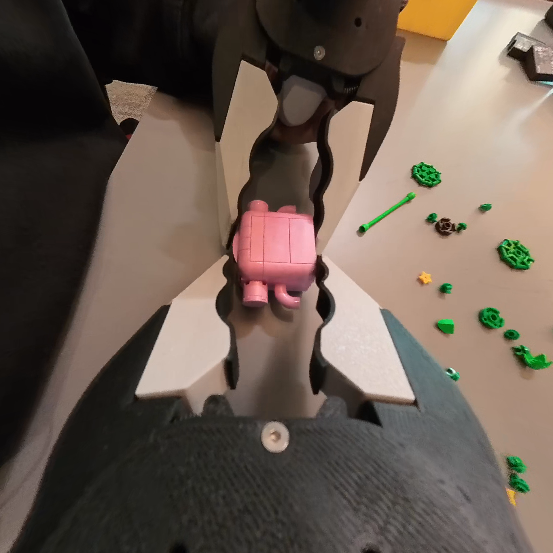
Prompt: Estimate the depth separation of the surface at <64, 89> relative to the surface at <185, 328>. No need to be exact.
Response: 8 cm.

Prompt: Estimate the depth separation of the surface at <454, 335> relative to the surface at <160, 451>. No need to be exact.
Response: 12 cm.

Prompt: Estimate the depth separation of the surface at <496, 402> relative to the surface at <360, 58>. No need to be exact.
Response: 3 cm.

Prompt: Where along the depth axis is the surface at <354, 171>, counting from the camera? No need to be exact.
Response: 14 cm.

